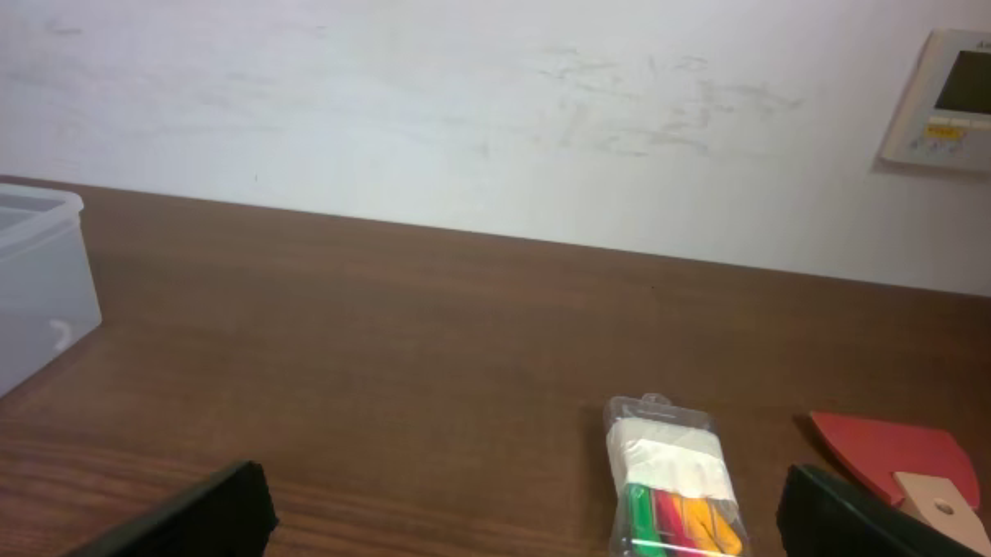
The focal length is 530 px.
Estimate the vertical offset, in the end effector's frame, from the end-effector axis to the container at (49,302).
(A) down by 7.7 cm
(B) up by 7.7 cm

(A) down by 7.7 cm

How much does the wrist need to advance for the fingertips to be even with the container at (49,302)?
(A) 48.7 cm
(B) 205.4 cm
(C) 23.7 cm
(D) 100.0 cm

(C) 23.7 cm

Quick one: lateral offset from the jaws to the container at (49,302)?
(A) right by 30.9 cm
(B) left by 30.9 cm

(B) left by 30.9 cm

